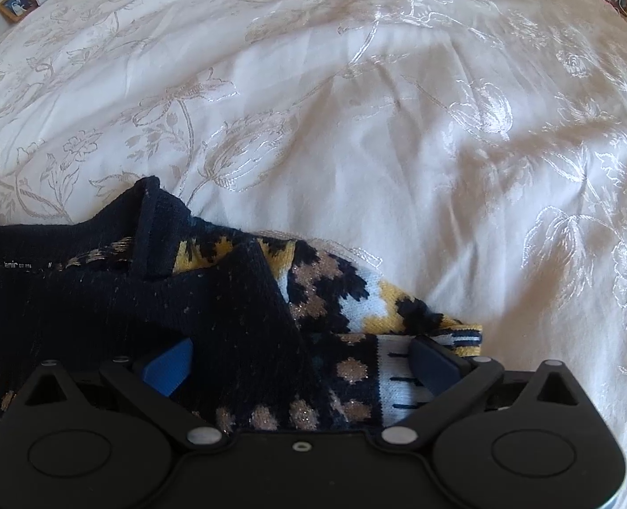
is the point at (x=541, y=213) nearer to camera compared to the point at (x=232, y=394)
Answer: No.
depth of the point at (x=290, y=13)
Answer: Roughly 23.7 centimeters.
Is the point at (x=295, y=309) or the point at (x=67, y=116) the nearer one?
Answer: The point at (x=295, y=309).
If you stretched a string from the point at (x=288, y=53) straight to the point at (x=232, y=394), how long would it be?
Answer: Roughly 20.7 centimeters.
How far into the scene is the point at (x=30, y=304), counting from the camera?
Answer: Roughly 13.1 centimeters.
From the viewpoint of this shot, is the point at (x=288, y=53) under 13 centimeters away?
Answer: No.
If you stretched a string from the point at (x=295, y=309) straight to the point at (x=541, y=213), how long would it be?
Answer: Roughly 13.7 centimeters.
